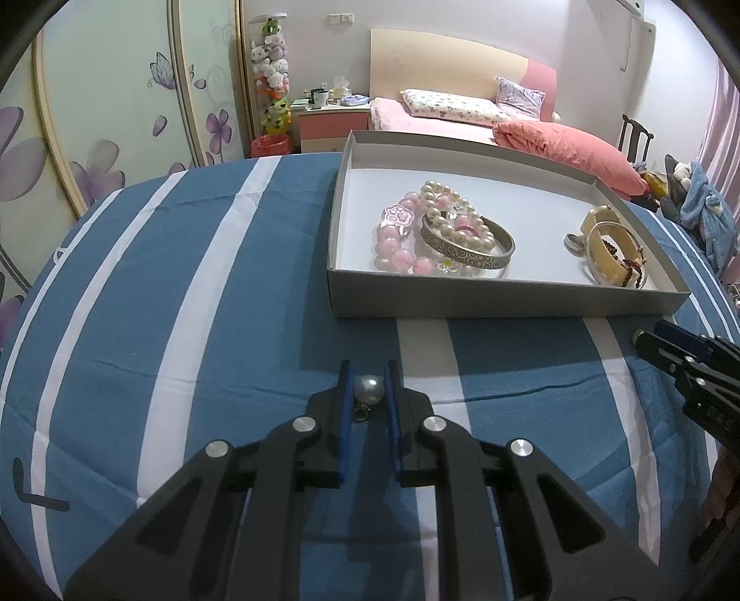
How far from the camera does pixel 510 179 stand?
26.8cm

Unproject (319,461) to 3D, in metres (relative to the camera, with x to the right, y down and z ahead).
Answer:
(-0.013, 0.043, 0.067)

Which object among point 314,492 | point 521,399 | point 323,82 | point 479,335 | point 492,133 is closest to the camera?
point 314,492

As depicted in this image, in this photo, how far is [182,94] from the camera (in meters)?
0.812

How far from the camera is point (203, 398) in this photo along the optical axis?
11.5 cm

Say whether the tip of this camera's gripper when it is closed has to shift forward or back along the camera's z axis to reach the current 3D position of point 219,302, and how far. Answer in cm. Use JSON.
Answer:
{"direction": "forward", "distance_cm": 2.2}

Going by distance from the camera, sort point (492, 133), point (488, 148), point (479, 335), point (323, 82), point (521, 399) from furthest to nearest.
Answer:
1. point (323, 82)
2. point (492, 133)
3. point (488, 148)
4. point (479, 335)
5. point (521, 399)

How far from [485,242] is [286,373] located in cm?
14.1

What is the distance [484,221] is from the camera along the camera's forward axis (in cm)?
19.8

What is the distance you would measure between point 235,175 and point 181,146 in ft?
3.745

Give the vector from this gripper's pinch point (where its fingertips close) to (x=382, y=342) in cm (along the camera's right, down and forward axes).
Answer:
(0.7, -1.4, 1.0)

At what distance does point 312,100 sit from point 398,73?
61.2 centimetres

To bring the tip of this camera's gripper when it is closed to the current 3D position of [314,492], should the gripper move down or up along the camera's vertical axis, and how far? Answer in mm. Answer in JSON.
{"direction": "down", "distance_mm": 42}

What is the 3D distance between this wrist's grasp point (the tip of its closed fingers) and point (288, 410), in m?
0.041

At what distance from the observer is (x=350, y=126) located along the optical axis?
1.534m

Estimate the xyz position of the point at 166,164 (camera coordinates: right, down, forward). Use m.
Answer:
(-0.851, -0.574, 0.866)

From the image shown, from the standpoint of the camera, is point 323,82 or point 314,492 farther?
point 323,82

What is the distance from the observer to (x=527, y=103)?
1458 mm

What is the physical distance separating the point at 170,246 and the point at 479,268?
23.1cm

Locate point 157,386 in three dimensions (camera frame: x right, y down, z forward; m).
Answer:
(-0.113, 0.045, 0.116)

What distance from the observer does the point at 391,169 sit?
0.853 ft

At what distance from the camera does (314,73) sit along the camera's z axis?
146.3cm

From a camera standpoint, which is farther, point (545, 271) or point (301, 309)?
point (545, 271)

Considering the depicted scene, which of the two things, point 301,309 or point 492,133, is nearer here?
point 301,309

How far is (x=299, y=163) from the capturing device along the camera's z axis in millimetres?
272

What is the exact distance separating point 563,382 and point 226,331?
0.187 metres

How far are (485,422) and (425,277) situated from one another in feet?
0.238
